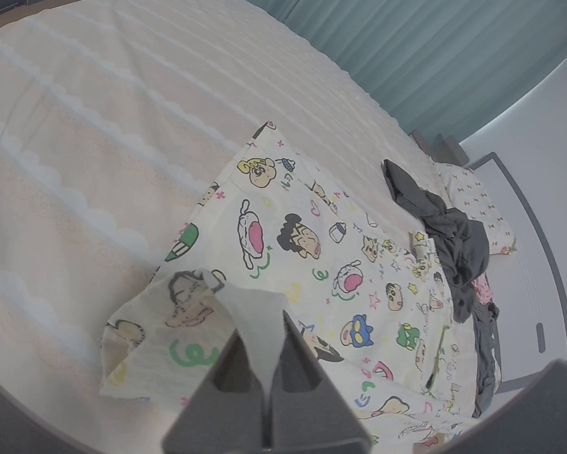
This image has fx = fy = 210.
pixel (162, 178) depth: 16.5 cm
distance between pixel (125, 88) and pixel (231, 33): 38.9 cm
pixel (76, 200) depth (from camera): 11.3 cm
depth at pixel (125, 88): 16.8 cm
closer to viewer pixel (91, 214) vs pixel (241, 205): pixel (91, 214)
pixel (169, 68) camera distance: 21.9 cm
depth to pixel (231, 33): 38.1 cm
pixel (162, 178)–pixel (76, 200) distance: 7.4 cm
